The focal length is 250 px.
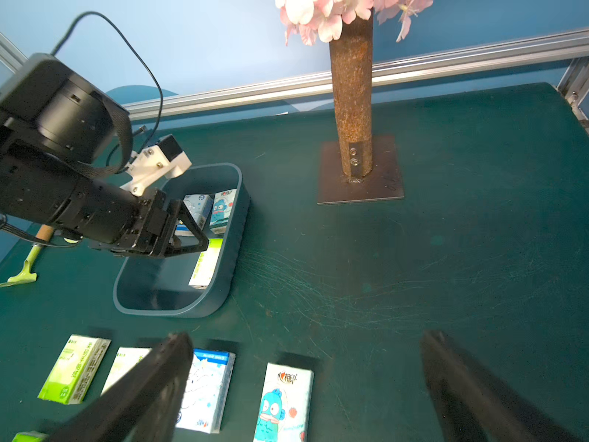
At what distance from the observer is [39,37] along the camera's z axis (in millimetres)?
569

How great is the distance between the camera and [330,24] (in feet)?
0.76

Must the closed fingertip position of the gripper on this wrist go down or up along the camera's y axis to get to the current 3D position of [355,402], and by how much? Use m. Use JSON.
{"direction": "down", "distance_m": 0.143}

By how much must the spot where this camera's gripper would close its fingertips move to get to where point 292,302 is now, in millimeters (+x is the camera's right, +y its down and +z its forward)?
(-5, 62, 265)

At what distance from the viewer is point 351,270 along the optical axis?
1.197 feet

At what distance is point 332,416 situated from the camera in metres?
0.28

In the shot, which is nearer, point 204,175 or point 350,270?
point 350,270

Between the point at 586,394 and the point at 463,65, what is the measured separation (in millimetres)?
480

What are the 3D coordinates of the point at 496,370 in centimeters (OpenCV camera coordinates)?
(21.8, 15.0, 26.8)

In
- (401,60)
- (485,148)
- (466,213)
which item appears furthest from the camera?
(401,60)

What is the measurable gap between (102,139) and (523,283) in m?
0.49

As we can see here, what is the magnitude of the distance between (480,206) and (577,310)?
5.93 inches

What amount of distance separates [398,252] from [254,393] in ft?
0.85

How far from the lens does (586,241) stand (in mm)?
306

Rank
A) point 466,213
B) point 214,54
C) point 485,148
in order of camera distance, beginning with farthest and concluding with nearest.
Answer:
point 214,54 → point 485,148 → point 466,213

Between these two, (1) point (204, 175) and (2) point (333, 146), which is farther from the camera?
(2) point (333, 146)

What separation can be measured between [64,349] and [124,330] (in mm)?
75

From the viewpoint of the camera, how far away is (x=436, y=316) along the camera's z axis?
30.8cm

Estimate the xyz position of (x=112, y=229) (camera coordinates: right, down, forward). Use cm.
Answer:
(-18.7, 0.7, 26.0)

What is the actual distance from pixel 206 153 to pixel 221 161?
6.4 cm

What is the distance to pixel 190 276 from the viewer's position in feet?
1.40

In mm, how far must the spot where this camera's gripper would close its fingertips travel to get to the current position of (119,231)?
254

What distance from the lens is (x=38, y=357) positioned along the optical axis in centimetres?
42.2

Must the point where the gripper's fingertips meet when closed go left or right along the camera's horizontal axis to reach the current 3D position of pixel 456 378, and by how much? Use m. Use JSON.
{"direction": "right", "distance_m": 0.048}

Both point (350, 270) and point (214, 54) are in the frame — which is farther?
point (214, 54)

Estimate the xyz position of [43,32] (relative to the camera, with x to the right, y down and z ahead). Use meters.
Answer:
(-0.573, -0.401, 0.560)

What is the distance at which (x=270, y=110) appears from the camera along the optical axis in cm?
61.0
